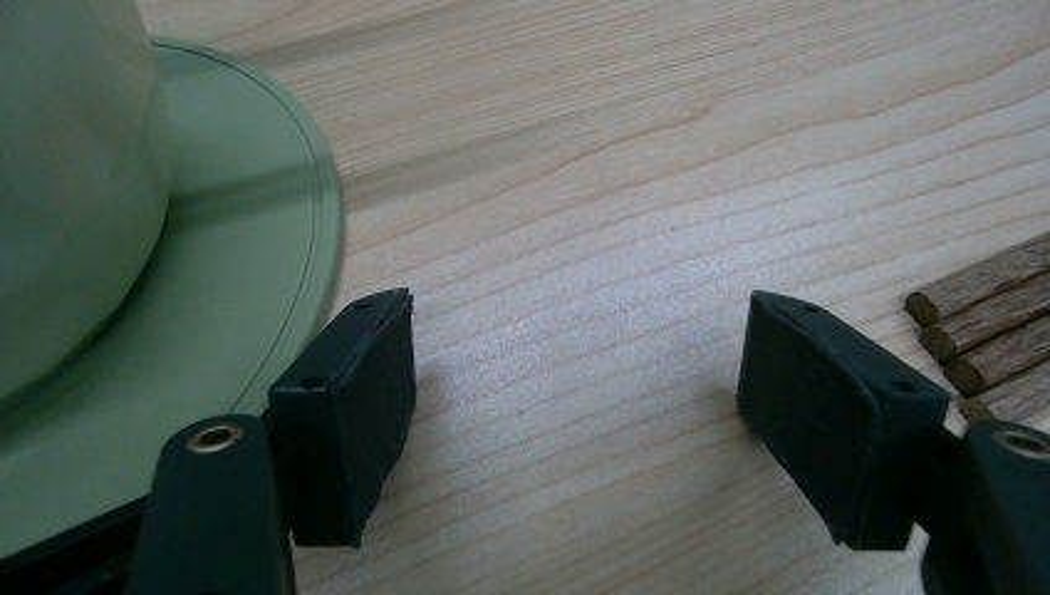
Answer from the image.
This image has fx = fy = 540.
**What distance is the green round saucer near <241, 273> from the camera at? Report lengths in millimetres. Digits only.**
115

